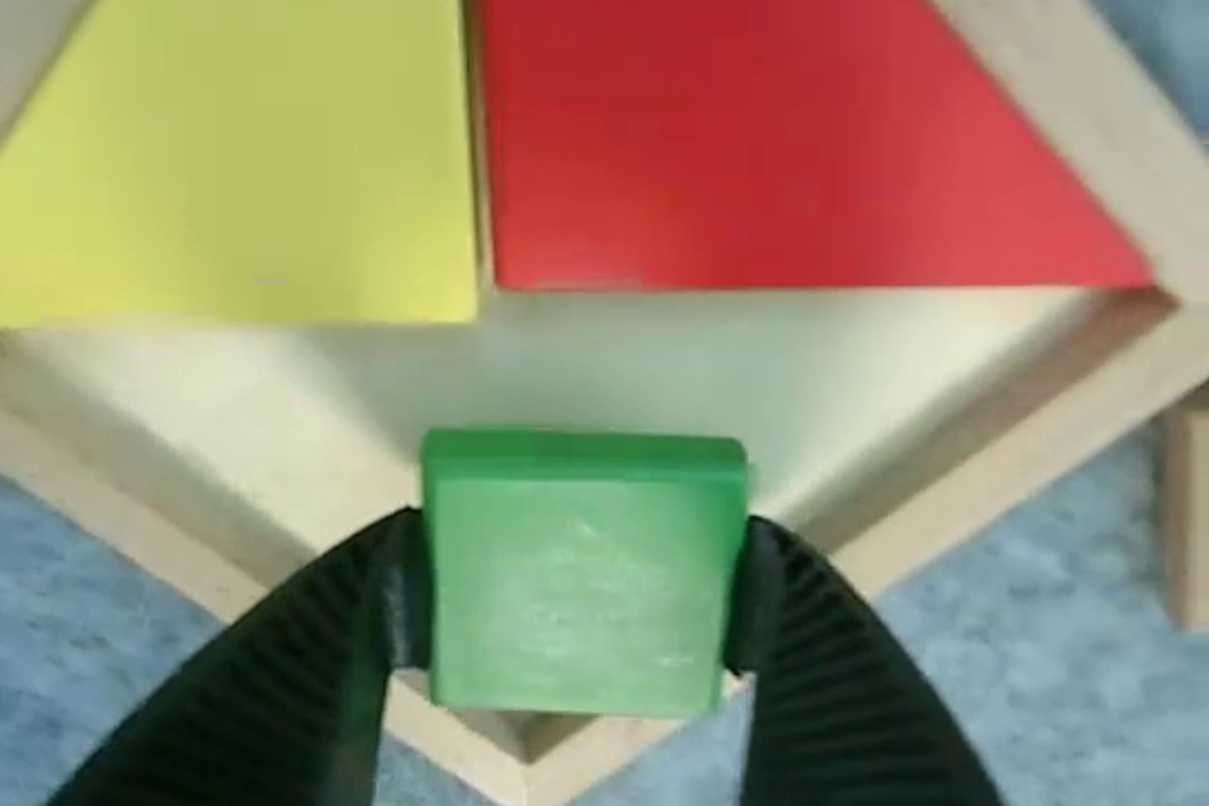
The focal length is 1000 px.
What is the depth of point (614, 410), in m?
0.124
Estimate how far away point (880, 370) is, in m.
0.118
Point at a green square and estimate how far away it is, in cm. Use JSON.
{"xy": [587, 581], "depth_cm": 11.2}
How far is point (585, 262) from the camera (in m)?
0.105
